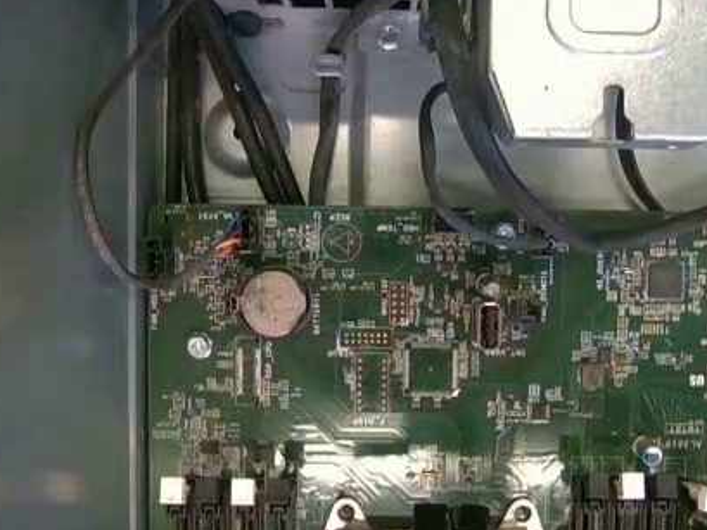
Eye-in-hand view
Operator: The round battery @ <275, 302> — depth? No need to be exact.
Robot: 21 centimeters
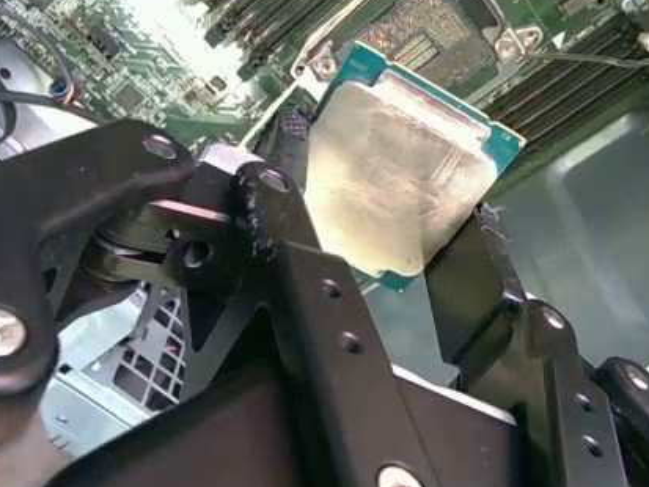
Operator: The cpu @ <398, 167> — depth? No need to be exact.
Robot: 14 centimeters
